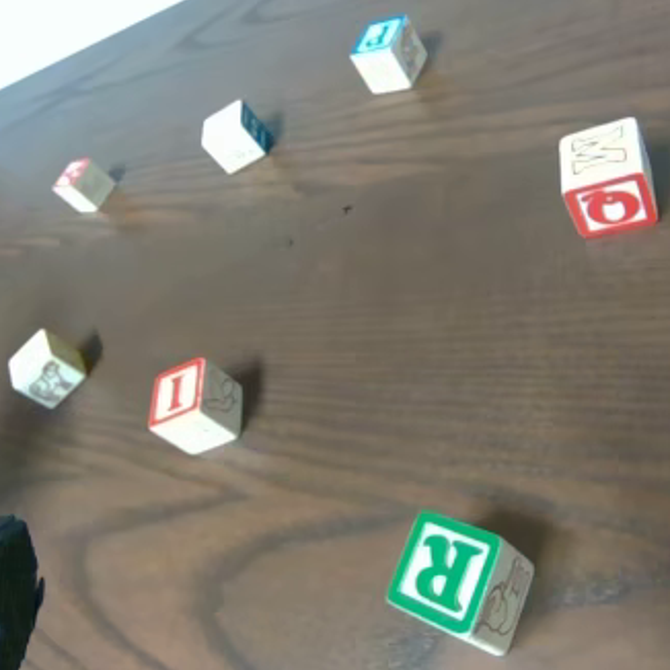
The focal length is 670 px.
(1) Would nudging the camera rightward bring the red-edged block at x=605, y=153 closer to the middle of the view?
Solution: Yes
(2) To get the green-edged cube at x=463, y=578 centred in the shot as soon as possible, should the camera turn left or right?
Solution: Right
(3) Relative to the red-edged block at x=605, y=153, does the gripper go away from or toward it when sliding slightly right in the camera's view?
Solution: Toward
